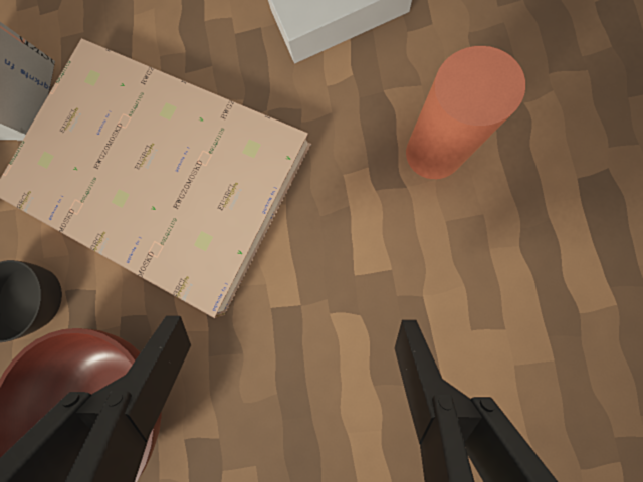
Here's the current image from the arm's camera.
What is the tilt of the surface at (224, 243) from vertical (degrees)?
90
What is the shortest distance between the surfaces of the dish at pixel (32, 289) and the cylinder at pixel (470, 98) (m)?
0.277
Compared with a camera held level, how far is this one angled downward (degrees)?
81
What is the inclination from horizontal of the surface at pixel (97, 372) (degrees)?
0
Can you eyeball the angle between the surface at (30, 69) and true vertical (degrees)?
0
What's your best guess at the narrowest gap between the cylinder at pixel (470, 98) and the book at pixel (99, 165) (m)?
0.070
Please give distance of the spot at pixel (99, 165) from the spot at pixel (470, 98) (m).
0.248
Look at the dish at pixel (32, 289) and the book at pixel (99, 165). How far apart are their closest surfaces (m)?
0.031
